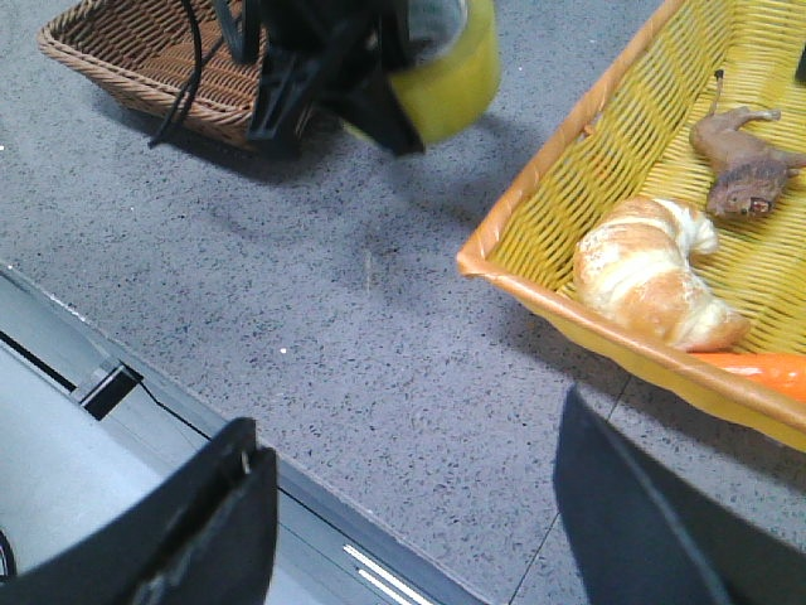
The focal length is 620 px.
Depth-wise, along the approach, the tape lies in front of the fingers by 25.9 cm.
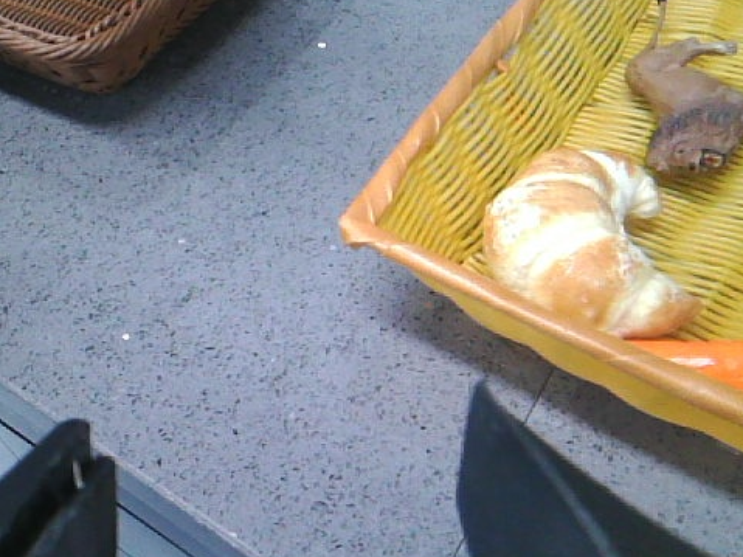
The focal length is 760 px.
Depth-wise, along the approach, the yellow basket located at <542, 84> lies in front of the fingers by 31.4 cm.
